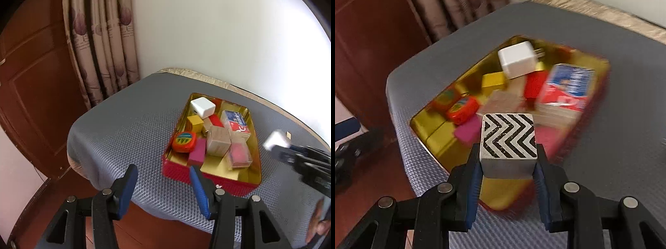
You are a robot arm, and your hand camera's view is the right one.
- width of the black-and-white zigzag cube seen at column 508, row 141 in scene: 29 mm.
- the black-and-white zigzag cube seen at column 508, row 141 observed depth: 107 mm.
